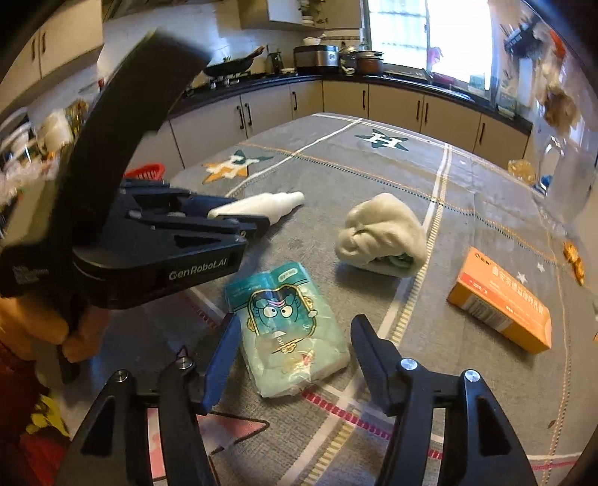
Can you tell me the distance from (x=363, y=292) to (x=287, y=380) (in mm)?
84

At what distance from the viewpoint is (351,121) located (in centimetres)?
44.3

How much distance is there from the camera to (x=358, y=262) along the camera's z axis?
0.494 ft

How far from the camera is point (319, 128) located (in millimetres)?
409

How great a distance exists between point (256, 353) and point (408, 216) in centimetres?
12.2

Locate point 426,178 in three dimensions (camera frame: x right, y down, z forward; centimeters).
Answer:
(18.1, -11.0, 26.5)

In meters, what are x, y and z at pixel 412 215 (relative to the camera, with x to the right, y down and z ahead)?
(0.076, -0.027, 0.134)

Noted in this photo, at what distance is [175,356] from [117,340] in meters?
0.062

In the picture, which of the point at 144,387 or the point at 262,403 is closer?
the point at 144,387

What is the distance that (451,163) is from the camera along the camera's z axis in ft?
1.001

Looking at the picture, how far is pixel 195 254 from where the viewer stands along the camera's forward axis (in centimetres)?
8.7

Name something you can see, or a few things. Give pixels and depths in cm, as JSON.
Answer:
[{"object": "green tissue packet", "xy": [288, 329], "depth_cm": 12.2}]

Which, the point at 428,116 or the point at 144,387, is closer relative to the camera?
the point at 144,387

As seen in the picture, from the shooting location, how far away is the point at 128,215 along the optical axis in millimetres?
86

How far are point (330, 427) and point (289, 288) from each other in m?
0.087

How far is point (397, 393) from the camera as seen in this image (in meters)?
0.064

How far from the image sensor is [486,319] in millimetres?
120

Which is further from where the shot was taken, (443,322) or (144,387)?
(443,322)
